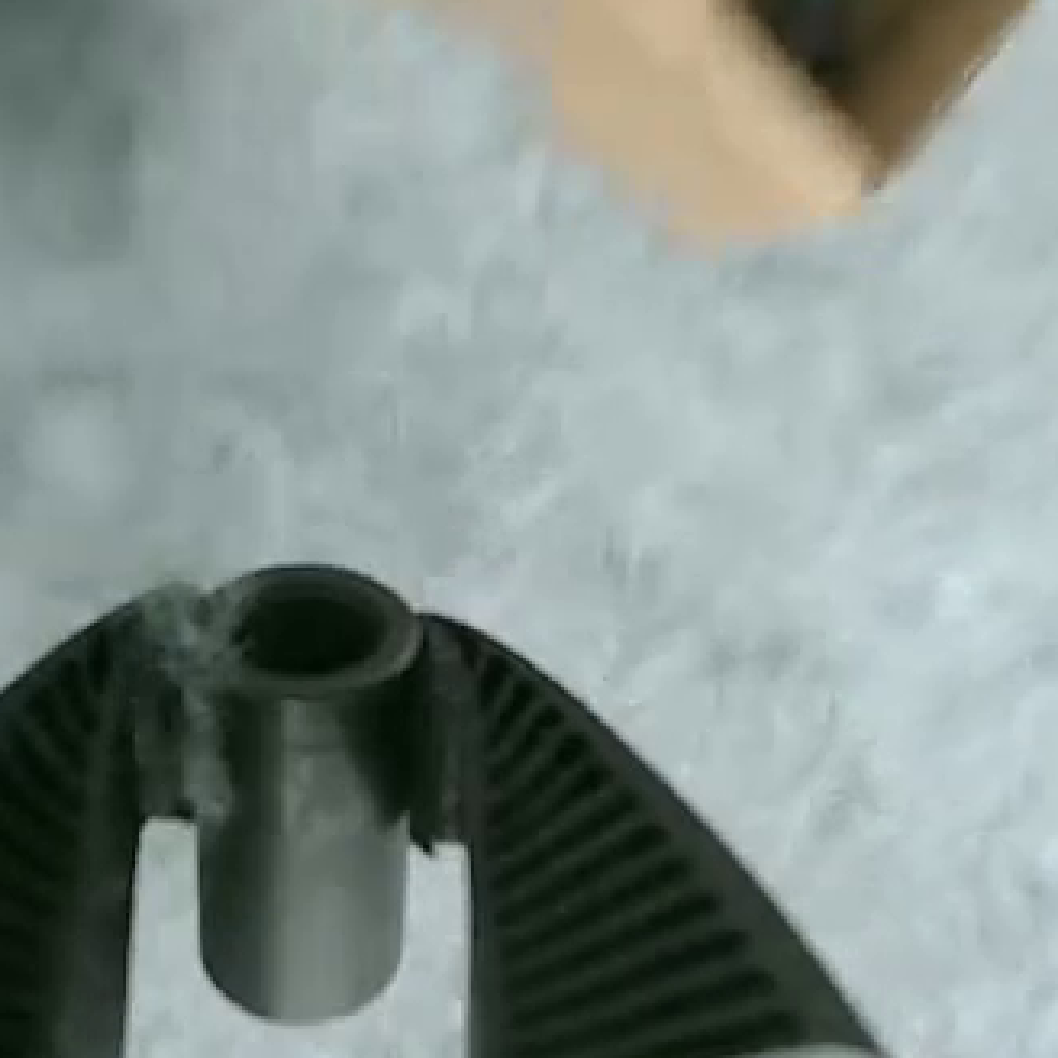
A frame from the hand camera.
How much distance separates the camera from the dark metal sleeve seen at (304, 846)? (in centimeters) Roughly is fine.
Close to 12 centimeters.

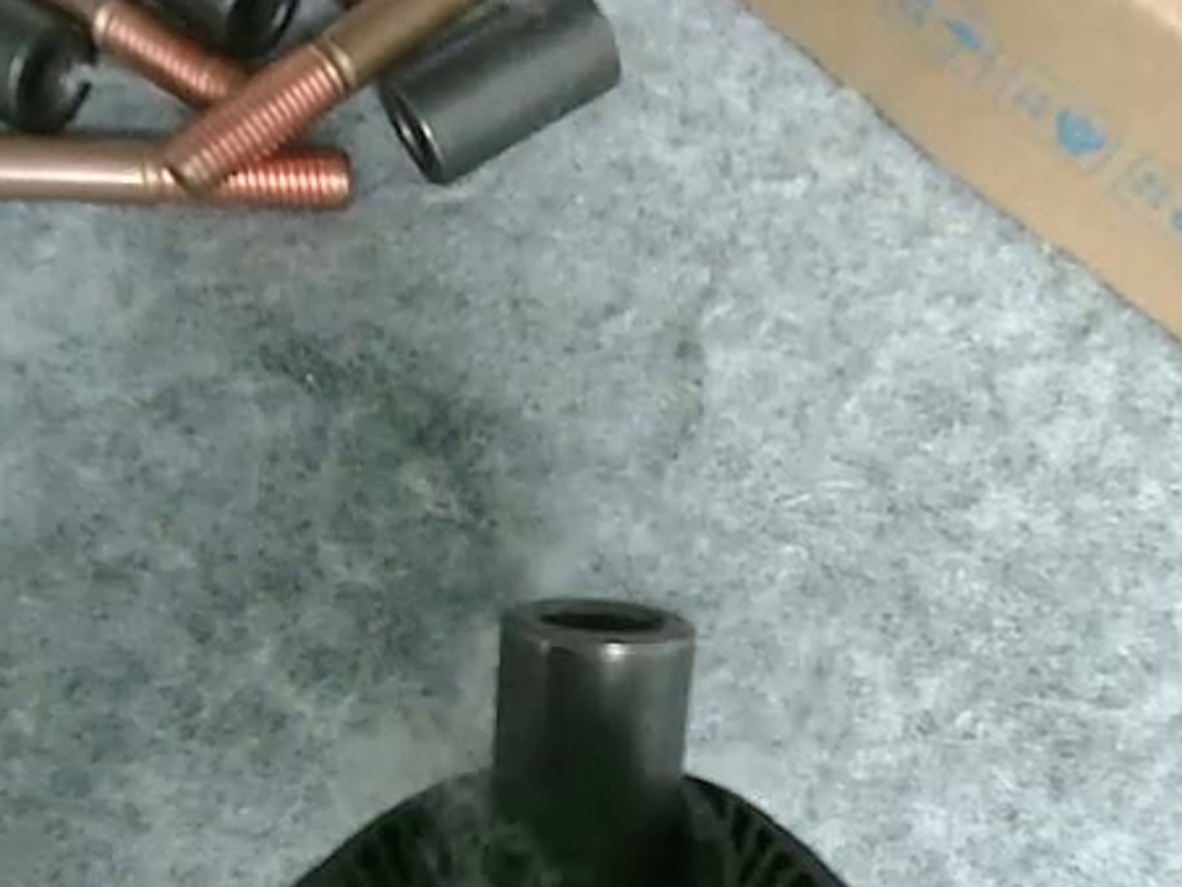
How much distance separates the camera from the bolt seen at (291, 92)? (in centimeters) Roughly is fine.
Close to 18 centimeters.

